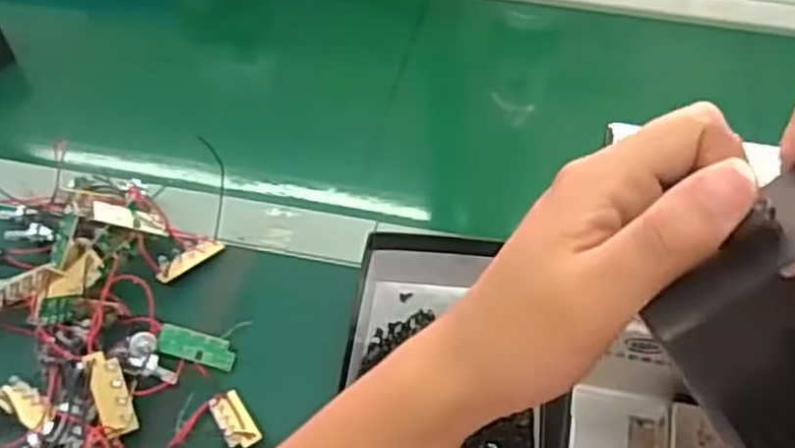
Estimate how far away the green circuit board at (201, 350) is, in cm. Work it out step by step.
Opposite edges: (156, 337), (236, 359)
Real span ~ 5.1 cm
Apparent span = sqrt((236 - 156)**2 + (359 - 337)**2) = 83 px
Focal length ~ 760 px
Distance = focal length * real span / apparent span = 760 * 5.1 / 83 = 46.7 cm
